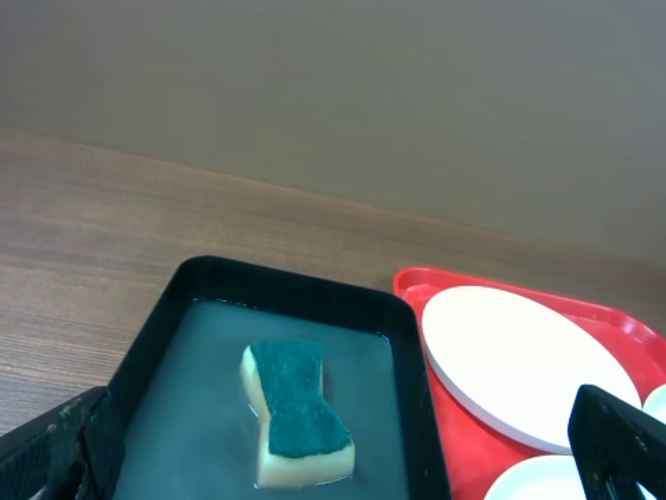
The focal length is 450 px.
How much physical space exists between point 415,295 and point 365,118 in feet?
0.813

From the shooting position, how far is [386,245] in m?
0.542

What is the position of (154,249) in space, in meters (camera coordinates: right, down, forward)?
(-0.167, -0.001, 0.426)

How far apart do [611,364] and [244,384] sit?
1.068 feet

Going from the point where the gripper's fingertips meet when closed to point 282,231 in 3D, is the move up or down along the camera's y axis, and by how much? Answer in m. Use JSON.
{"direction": "up", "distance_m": 0.055}

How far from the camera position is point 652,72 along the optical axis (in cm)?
53.9

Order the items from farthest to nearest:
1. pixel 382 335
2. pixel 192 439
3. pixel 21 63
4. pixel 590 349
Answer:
pixel 21 63 > pixel 590 349 > pixel 382 335 > pixel 192 439

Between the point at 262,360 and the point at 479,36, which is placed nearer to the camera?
the point at 262,360

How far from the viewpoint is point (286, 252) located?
477 mm

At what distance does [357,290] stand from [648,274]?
1.769ft

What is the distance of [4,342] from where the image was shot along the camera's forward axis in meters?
0.295

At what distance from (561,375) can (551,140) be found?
1.093 ft

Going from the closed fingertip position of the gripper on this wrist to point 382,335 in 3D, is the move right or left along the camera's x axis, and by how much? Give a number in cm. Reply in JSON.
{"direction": "right", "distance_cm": 3.9}

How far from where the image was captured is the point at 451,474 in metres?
0.282

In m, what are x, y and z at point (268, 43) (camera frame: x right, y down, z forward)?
(-0.075, -0.241, 0.528)

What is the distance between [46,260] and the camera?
1.236ft

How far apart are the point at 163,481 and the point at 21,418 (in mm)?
89

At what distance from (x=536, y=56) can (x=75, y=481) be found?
1.969ft

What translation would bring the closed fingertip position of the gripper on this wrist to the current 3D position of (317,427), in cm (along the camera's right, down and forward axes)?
(-1.1, 6.8, 16.3)

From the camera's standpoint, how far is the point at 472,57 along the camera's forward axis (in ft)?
1.748

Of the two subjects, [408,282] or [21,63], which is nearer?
[408,282]

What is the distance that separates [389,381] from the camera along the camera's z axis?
13.31 inches

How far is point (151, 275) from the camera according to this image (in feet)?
1.279

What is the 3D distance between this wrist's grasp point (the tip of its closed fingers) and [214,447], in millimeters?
198

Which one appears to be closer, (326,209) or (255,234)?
(255,234)

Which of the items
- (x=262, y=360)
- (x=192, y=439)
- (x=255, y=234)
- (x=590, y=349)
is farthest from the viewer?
(x=255, y=234)

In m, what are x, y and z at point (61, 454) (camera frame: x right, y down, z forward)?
(-0.047, 0.035, 0.078)
